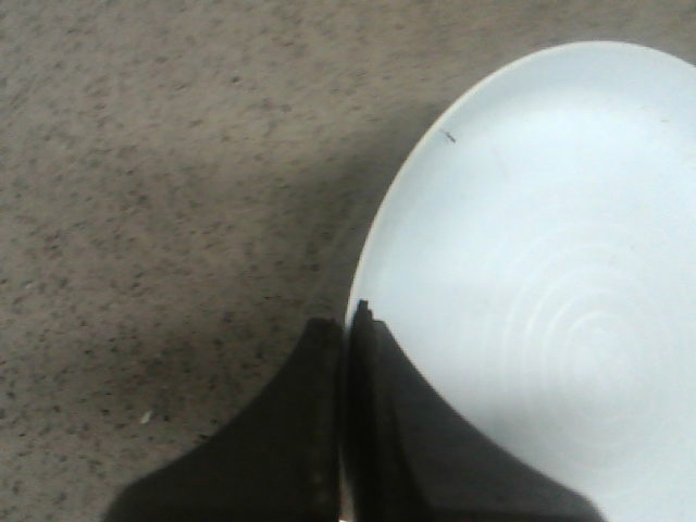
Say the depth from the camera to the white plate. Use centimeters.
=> roughly 16.8 cm
